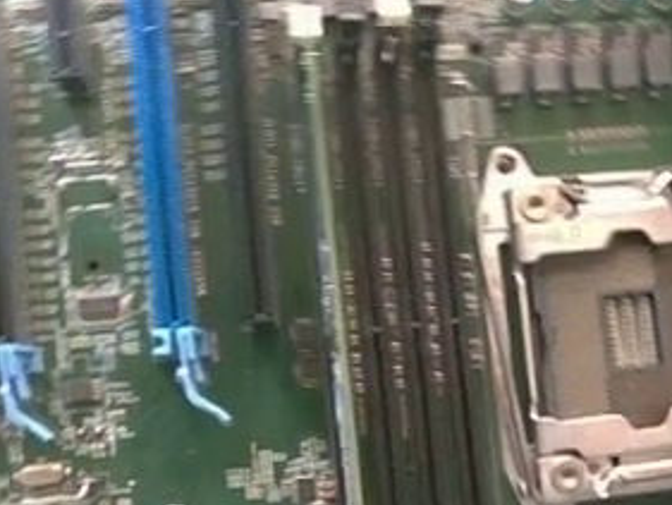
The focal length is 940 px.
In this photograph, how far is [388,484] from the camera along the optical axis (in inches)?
9.02

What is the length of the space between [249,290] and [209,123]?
0.152ft

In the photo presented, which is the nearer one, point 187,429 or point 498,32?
point 187,429

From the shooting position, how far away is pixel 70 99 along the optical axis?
252mm

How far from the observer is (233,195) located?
0.245 m

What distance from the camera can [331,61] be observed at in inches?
9.91

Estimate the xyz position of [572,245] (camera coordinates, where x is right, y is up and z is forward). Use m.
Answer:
(0.061, 0.002, 0.238)

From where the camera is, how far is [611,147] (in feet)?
0.828

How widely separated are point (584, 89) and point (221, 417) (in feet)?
0.415

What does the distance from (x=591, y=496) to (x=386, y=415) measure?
0.056 meters

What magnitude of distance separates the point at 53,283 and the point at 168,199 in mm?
36

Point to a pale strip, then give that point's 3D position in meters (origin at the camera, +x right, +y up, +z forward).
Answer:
(336, 305), at (0.000, -0.013, 0.233)

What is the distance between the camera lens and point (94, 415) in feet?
0.776

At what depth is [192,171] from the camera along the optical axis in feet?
0.817

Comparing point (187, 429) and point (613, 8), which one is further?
point (613, 8)

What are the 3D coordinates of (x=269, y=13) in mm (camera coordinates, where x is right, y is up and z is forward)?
(-17, 62, 257)

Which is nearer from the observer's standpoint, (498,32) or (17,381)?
(17,381)

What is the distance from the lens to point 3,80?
0.808ft
